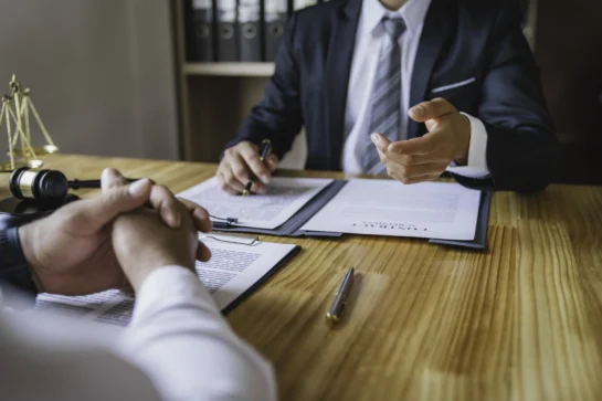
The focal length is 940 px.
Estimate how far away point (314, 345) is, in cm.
94.0
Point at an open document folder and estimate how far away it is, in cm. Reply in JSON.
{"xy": [351, 210], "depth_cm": 131.9}
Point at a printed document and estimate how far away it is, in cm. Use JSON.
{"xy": [213, 274], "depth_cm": 107.9}
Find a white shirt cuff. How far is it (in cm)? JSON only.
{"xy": [171, 293], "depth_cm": 87.6}
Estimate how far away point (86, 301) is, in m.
1.01
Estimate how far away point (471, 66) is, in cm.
168.1
